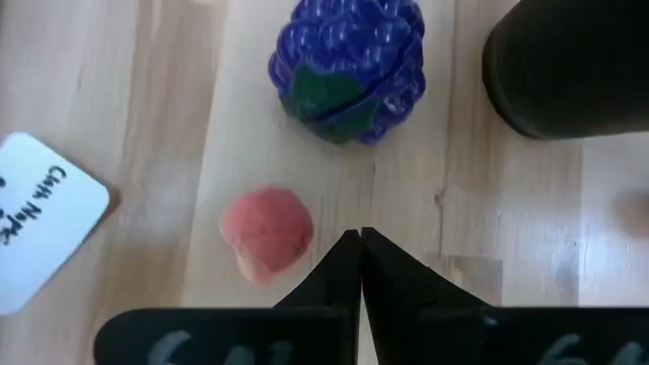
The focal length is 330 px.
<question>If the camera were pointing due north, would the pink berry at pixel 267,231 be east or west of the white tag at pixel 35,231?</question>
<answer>East</answer>
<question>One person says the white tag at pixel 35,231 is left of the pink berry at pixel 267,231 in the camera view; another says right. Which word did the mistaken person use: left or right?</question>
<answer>Right</answer>
